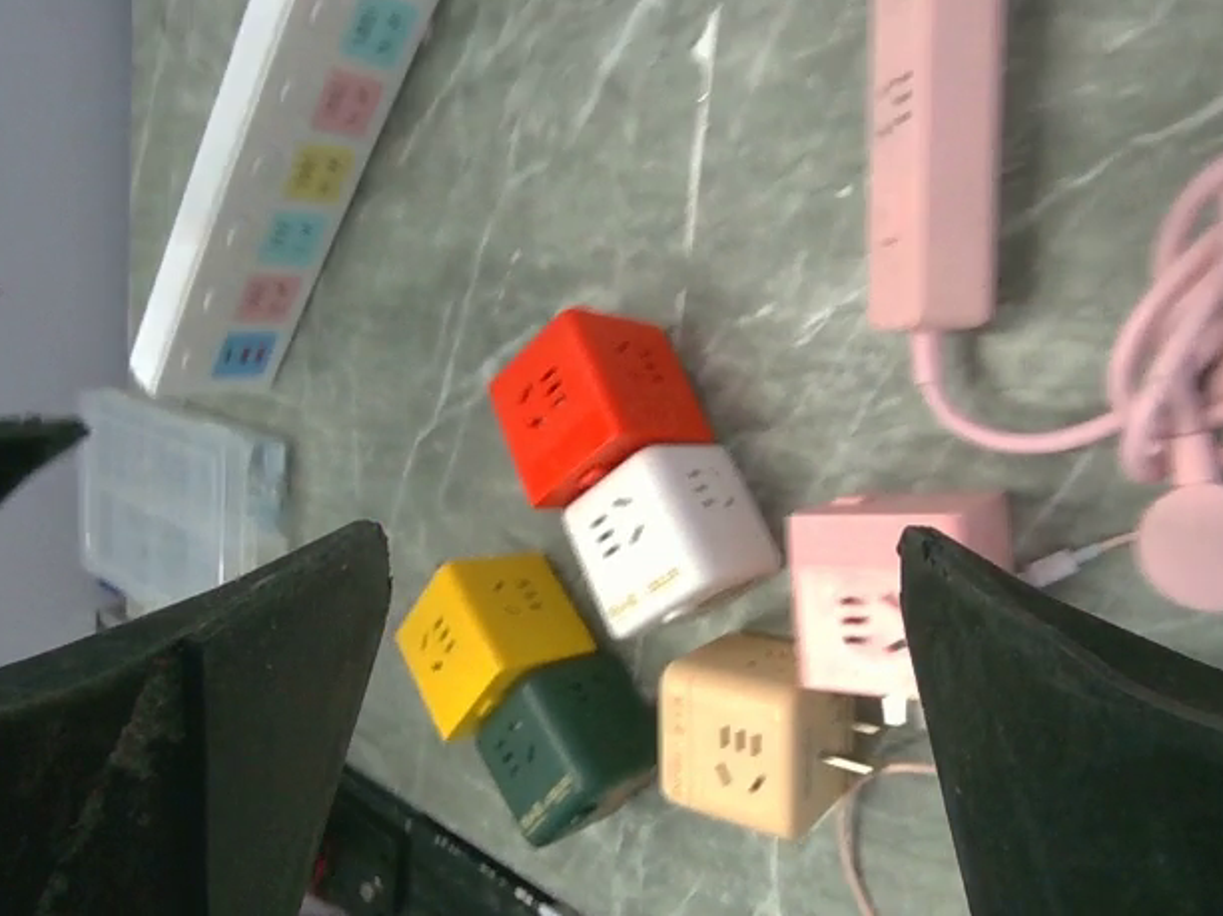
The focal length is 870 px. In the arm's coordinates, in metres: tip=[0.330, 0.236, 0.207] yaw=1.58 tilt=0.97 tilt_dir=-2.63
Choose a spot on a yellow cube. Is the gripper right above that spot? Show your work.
Yellow cube: pixel (491, 625)
Going straight down, the gripper lands at: (982, 457)
Error right in the image ≈ -0.190 m
Error up in the image ≈ -0.078 m
Image right, in the arm's axes = (cos(yaw), sin(yaw)) = (cos(1.58), sin(1.58)) = (-0.009, 1.000)
Image up, in the arm's axes = (-sin(yaw), cos(yaw)) = (-1.000, -0.009)
Move = error right × image right + error up × image up = -0.190 × (-0.009, 1.000) + (-0.078) × (-1.000, -0.009) = (0.080, -0.189) m
New position = tip + move = (0.330, 0.236) + (0.080, -0.189) = (0.410, 0.047) m
Distance to move = √(0.080² + (-0.189)²) = 0.205 m
Lined up (within 0.02 m)? 0.205 ≥ 0.02, so no
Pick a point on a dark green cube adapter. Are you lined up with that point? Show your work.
Dark green cube adapter: pixel (567, 737)
Going straight down, the gripper lands at: (982, 457)
Error right in the image ≈ -0.150 m
Error up in the image ≈ -0.120 m
Image right, in the arm's axes = (cos(yaw), sin(yaw)) = (cos(1.58), sin(1.58)) = (-0.009, 1.000)
Image up, in the arm's axes = (-sin(yaw), cos(yaw)) = (-1.000, -0.009)
Move = error right × image right + error up × image up = -0.150 × (-0.009, 1.000) + (-0.120) × (-1.000, -0.009) = (0.121, -0.149) m
New position = tip + move = (0.330, 0.236) + (0.121, -0.149) = (0.451, 0.087) m
Distance to move = √(0.121² + (-0.149)²) = 0.192 m
Lined up (within 0.02 m)? 0.192 ≥ 0.02, so no
